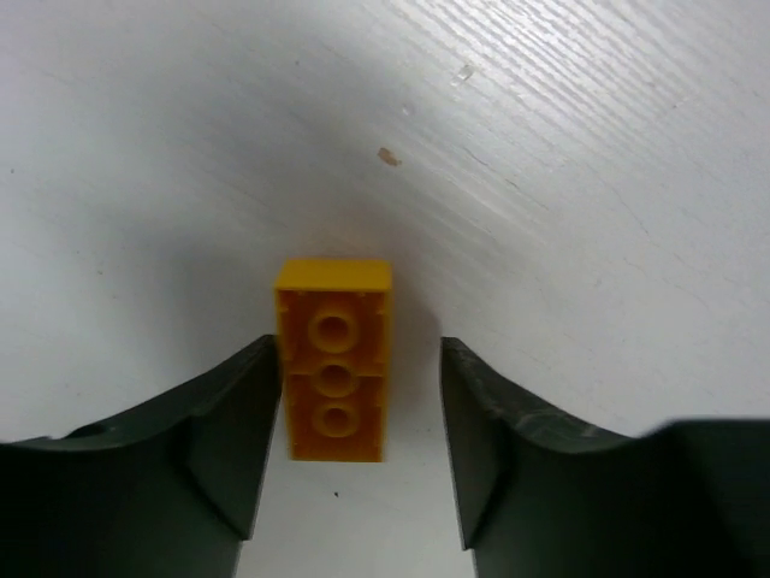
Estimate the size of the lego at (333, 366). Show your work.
Actual size ~ 6.5 cm
Edges: (333, 259), (333, 460)
Size in the image = 460 - 259 = 201 px
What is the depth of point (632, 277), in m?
0.149
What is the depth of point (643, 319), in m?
0.155
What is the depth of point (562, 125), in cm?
12.9
